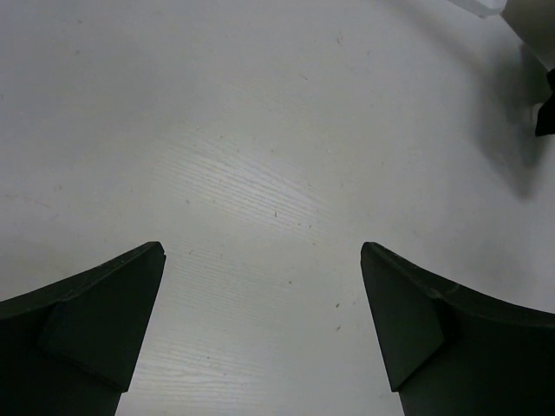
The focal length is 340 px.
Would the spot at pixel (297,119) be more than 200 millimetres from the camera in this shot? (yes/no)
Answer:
yes
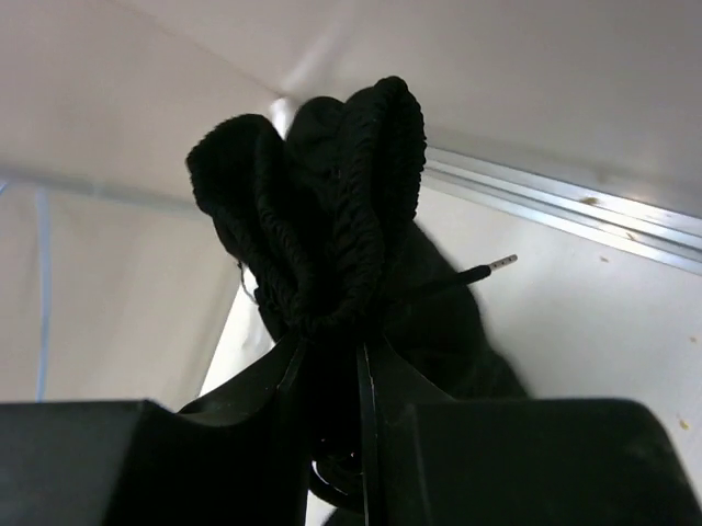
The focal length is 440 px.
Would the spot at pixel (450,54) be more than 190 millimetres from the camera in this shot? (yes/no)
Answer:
yes
